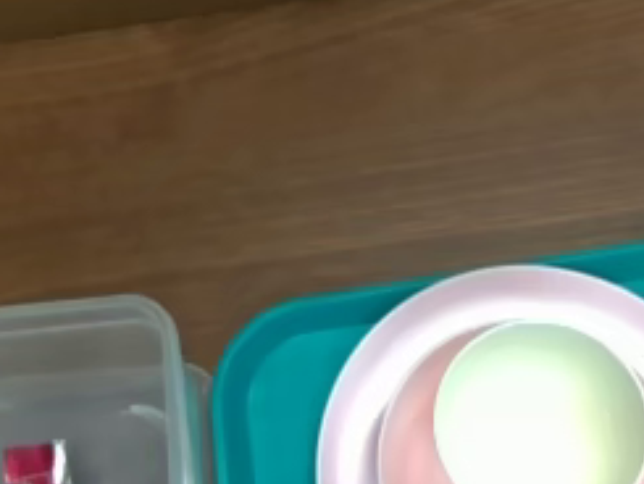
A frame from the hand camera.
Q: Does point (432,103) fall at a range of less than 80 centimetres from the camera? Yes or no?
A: Yes.
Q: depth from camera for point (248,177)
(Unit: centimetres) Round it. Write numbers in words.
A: Forty-seven centimetres.
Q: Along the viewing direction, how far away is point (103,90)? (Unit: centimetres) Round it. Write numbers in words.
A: Fifty centimetres.
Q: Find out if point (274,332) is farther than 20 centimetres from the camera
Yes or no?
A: Yes.
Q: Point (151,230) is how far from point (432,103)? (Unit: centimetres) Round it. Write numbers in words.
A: Seventeen centimetres.
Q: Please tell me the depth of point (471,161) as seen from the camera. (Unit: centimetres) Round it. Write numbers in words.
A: Forty-six centimetres.
